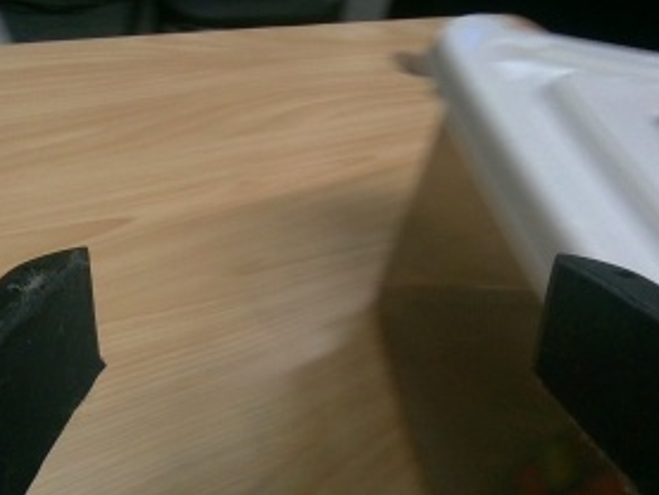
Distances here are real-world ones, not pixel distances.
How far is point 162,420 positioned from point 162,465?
0.059ft

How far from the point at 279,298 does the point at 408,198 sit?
0.424 feet

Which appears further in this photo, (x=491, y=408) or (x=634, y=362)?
(x=491, y=408)

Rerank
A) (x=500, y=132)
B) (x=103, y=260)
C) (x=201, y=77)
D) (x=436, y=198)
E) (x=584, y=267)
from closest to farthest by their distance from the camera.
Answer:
(x=584, y=267) < (x=500, y=132) < (x=103, y=260) < (x=436, y=198) < (x=201, y=77)

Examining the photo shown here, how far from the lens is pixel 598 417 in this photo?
0.281 ft

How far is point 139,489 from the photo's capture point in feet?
0.583

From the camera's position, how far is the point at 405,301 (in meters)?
0.281

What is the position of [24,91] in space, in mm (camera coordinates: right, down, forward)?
(-198, -102, 316)

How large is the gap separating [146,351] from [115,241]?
0.221 ft

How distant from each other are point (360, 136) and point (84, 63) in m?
0.207

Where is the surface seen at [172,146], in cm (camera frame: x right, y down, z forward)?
(-9.9, -6.4, 31.7)

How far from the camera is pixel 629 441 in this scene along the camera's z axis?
0.264ft

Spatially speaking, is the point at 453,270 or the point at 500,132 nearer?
the point at 500,132

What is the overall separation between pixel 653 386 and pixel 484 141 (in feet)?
0.331

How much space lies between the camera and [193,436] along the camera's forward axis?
0.647 feet

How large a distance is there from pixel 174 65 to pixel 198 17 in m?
0.603

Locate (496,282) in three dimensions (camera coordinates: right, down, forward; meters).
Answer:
(0.095, 0.020, 0.312)

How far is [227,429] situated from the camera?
0.203 metres

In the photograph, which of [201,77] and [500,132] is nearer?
[500,132]

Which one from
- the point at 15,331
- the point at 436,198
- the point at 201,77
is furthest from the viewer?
the point at 201,77

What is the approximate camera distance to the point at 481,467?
226 millimetres

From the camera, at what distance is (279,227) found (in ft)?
0.964

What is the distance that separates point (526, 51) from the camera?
200mm
